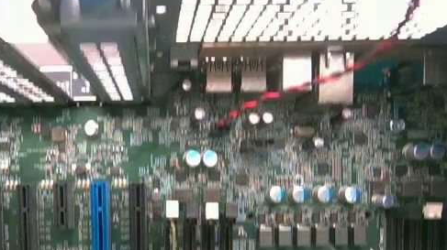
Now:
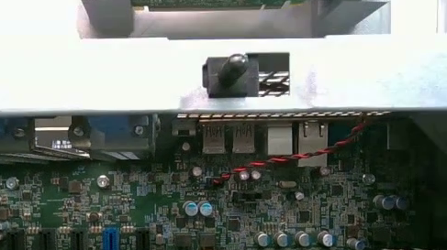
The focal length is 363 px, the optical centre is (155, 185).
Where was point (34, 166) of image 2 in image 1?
[11, 111]
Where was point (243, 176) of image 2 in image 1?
[253, 118]
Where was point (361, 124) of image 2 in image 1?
[393, 52]
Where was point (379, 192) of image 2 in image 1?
[409, 141]
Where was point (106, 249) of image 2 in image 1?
[94, 205]
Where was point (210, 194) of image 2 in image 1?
[215, 143]
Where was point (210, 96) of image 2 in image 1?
moved
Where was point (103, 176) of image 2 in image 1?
[91, 122]
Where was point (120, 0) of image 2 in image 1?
out of view
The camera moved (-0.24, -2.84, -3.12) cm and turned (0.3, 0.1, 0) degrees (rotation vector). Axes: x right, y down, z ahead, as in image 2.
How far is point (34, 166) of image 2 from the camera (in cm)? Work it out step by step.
In image 1: (11, 111)
Lens distortion: small
Corrected for the turn = (11, 111) rotated by (-0.3, -0.1, 0) degrees = (10, 113)
Shift in y = 113 - 166 = -53 px
Pixels from centre = 113 - 185 = -72 px
Depth = (focal length * move down - pixels from centre * move ahead) / shift = (363 * (-2.84) - (-72) * (-3.12)) / (-53) = (-1030.92 - 224.64) / (-53) = -1255.56 / (-53) = 23.7 cm
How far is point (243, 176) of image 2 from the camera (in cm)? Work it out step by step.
In image 1: (253, 118)
Lens distortion: small
Corrected for the turn = (253, 118) rotated by (-0.3, -0.1, 0) degrees = (252, 120)
Shift in y = 120 - 176 = -56 px
Pixels from centre = 120 - 185 = -65 px
Depth = (focal length * move down - pixels from centre * move ahead) / shift = (363 * (-2.84) - (-65) * (-3.12)) / (-56) = (-1030.92 - 202.8) / (-56) = -1233.72 / (-56) = 22.0 cm
